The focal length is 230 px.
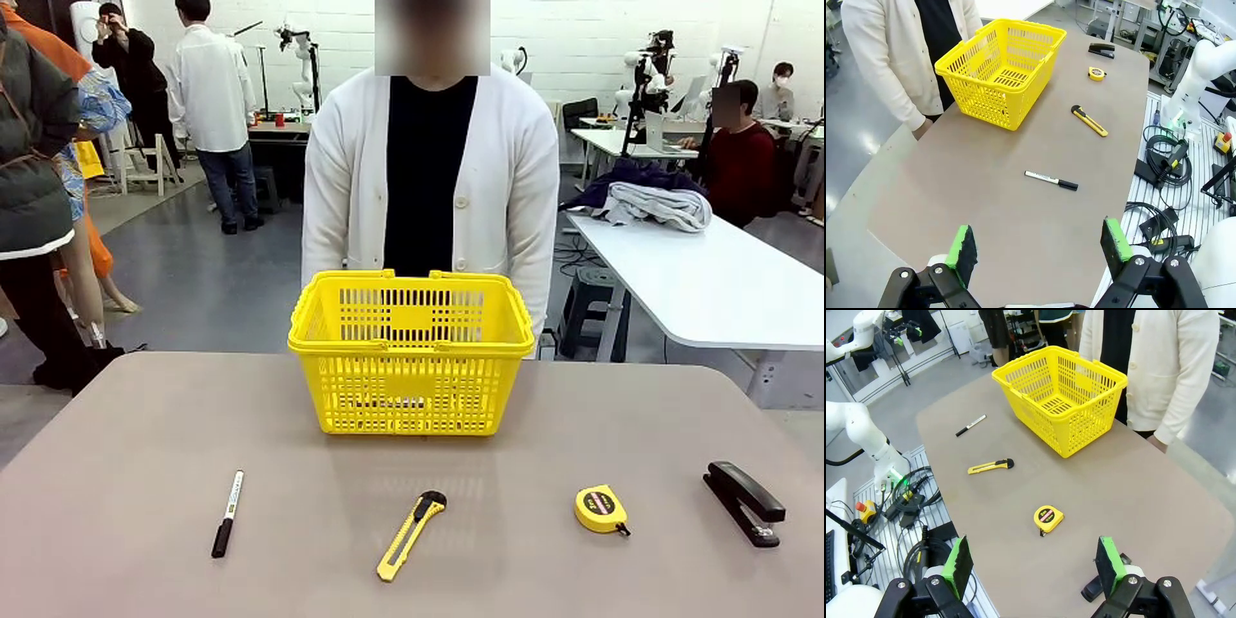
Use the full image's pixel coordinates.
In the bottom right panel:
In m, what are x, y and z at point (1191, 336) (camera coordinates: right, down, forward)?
(0.397, -0.329, 0.405)

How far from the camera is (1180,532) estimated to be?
453 millimetres

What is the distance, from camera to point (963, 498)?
0.644 m

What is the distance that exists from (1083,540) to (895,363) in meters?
4.362

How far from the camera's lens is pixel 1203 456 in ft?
5.170

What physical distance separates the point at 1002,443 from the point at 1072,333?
6.430ft

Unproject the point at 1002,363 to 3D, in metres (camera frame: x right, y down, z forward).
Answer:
(-0.310, -1.184, 2.411)

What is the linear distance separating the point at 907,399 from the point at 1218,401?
4.186 meters

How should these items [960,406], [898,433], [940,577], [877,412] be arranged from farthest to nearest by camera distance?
[877,412] > [898,433] > [960,406] > [940,577]

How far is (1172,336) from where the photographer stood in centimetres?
46.0

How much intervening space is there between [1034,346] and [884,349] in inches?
102.05

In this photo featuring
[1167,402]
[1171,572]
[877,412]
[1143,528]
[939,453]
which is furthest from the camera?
[877,412]

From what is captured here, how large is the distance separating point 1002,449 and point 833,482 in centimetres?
306.7

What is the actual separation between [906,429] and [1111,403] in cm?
266.8

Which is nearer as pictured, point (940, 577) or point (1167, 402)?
point (940, 577)

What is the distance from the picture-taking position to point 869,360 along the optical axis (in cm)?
299.9

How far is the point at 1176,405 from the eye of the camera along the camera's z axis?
545 millimetres

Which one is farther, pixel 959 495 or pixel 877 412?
pixel 877 412

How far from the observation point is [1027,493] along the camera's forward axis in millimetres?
612

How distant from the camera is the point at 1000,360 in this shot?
2377 mm

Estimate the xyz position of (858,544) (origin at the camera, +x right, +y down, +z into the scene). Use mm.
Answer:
(-716, 314, 739)

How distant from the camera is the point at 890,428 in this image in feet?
8.907

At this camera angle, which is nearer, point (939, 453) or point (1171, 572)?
point (1171, 572)
